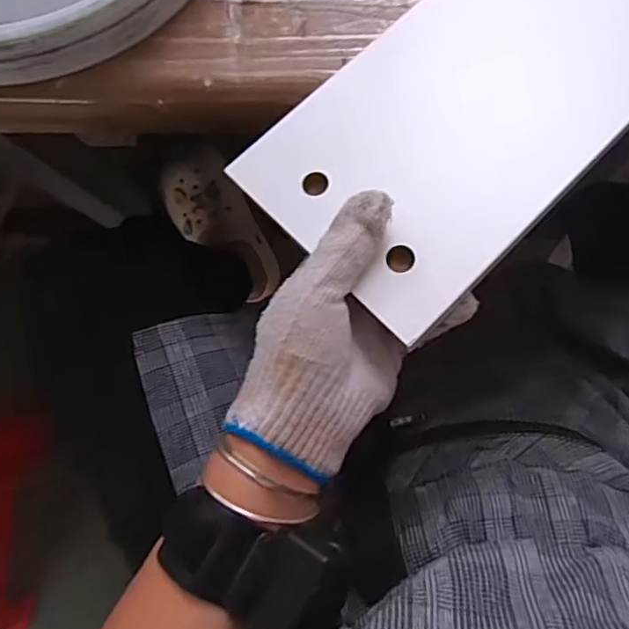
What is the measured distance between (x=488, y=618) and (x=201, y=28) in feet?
1.137

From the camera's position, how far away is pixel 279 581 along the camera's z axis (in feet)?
0.845

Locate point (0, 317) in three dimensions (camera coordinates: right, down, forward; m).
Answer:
(-0.552, -0.004, 1.084)

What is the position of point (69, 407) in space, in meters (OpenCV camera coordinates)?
(-0.498, 0.181, 1.271)

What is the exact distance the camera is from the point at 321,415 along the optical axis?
0.287 meters

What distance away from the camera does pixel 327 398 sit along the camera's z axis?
285 millimetres

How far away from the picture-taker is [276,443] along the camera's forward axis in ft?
0.924

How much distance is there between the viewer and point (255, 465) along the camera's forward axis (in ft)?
0.937

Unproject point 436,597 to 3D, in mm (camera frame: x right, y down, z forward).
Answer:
(50, 110, 247)

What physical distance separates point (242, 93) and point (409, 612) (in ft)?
0.942

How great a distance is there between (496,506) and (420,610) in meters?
0.127

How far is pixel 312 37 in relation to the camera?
1.145 ft

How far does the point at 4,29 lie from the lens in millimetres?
322

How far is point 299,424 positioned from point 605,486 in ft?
0.709

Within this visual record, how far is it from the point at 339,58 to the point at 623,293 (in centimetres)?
30.6

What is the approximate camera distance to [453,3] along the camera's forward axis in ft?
1.103

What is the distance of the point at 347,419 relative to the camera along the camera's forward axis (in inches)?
11.61

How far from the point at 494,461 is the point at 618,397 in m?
0.129
